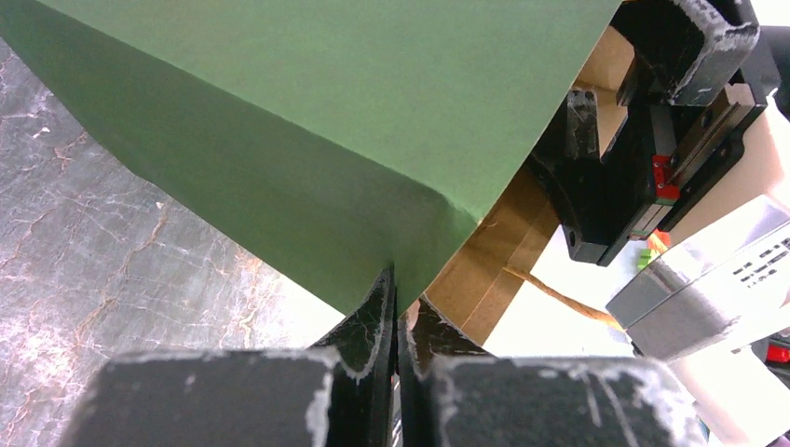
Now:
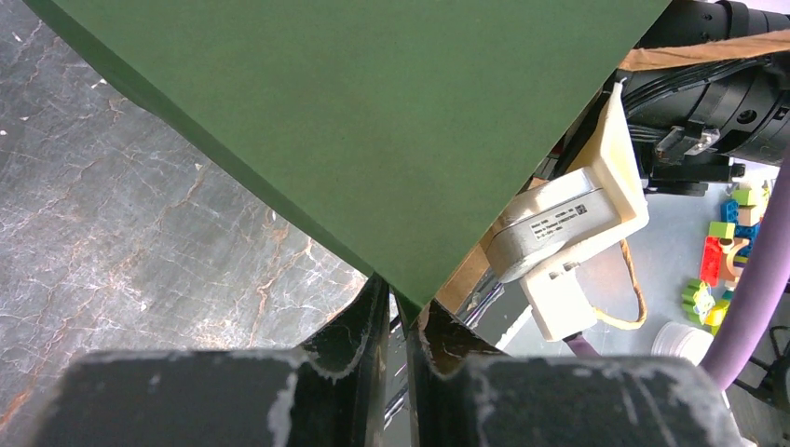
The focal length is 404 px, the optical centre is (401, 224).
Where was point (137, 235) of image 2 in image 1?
[102, 285]
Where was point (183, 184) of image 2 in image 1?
[145, 225]
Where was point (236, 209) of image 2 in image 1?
[205, 243]
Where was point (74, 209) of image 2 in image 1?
[26, 267]
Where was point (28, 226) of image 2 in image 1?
out of view
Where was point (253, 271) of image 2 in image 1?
[233, 305]
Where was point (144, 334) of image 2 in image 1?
hidden
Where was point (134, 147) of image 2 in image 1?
[88, 194]
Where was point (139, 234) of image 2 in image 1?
[104, 284]
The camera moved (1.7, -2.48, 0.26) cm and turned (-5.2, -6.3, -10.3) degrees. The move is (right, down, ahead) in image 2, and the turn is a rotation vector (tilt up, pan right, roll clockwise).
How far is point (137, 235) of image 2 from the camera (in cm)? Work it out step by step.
In image 1: (102, 285)
Lens distortion: small
With the camera's turn undone = (102, 285) rotated by (5.2, 6.3, 10.3) degrees = (164, 199)
Parallax in y = 199 − 235 = -36 px
Pixels from centre = 199 − 224 = -25 px
Depth = (focal length × move down − pixels from centre × move ahead) / parallax = (404 × (-2.48) − (-25) × 0.26) / (-36) = (-1001.92 − (-6.5)) / (-36) = -995.42 / (-36) = 27.7 cm
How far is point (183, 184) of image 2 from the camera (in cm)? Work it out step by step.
In image 1: (145, 225)
Lens distortion: small
With the camera's turn undone = (145, 225) rotated by (5.2, 6.3, 10.3) degrees = (208, 150)
Parallax in y = 150 − 184 = -34 px
Pixels from centre = 150 − 224 = -74 px
Depth = (focal length × move down − pixels from centre × move ahead) / parallax = (404 × (-2.48) − (-74) × 0.26) / (-34) = (-1001.92 − (-19.24)) / (-34) = -982.68 / (-34) = 28.9 cm
